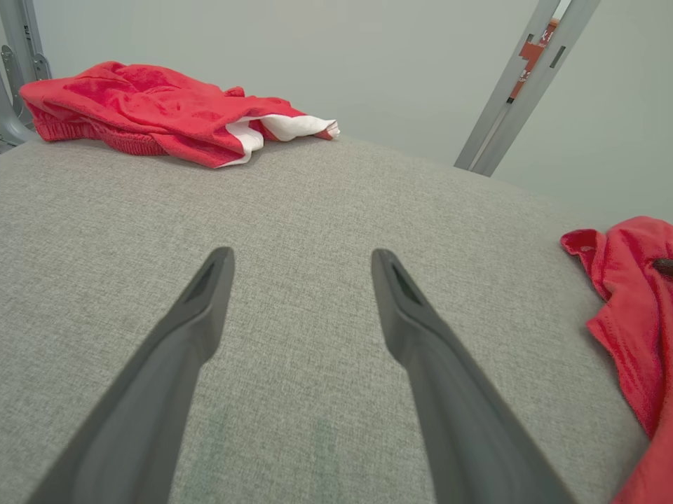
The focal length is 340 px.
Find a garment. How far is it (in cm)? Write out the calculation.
Pixel: (138, 106)
Opposite edges: (20, 90), (301, 135)
Apparent size = sqrt((301 - 20)^2 + (135 - 90)^2) = 285 px
Actual size ≈ 25.5 cm
Distance from the camera = focal length * actual size / apparent size = 340 * 25.5 / 285 = 30.4 cm
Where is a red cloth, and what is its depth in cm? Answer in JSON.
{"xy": [664, 326], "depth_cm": 20.5}
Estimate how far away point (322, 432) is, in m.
0.156
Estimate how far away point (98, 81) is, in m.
0.308
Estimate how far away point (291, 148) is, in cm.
34.6
